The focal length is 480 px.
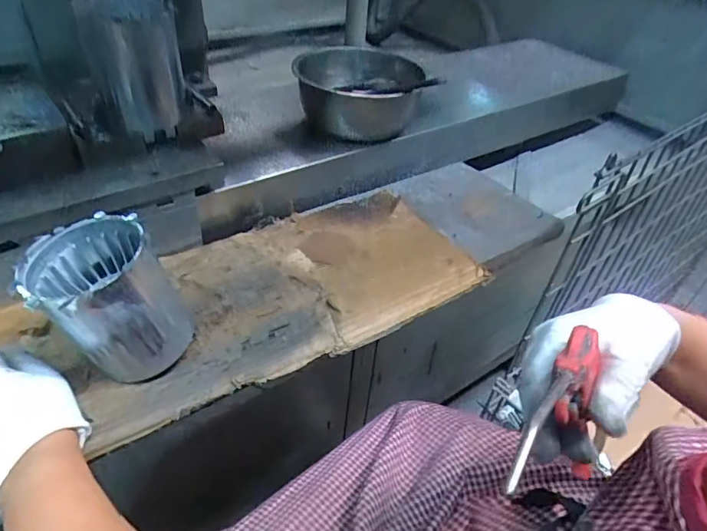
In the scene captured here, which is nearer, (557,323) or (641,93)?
(557,323)

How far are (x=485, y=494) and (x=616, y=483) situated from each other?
0.22m

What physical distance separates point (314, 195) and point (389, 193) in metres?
0.10

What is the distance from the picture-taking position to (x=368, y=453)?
1.916 feet

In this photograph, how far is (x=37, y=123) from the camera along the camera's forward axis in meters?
0.47

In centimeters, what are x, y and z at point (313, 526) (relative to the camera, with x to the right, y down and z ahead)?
(-4.2, 27.4, 50.8)

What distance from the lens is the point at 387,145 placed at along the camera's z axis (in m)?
0.67

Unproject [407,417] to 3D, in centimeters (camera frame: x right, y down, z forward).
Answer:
(7.0, 19.5, 62.2)

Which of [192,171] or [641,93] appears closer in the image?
[192,171]

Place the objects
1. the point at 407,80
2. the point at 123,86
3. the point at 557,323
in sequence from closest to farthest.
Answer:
the point at 557,323, the point at 123,86, the point at 407,80

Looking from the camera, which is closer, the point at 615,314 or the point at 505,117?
the point at 615,314

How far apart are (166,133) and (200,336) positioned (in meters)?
0.23

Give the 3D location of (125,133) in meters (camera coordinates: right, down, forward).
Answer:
(-0.246, -0.143, 0.520)

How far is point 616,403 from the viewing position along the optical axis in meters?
0.26

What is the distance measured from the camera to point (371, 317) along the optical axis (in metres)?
0.49

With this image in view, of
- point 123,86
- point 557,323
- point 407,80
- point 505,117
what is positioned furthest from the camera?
point 505,117

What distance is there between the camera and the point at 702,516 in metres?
0.17

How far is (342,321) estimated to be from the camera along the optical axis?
47.9 centimetres

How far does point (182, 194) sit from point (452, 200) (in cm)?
35.2

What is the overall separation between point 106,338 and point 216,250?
0.20 metres

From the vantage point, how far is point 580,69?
93.3 centimetres

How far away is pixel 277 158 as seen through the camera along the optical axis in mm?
630

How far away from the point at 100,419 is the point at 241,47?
108.9 centimetres
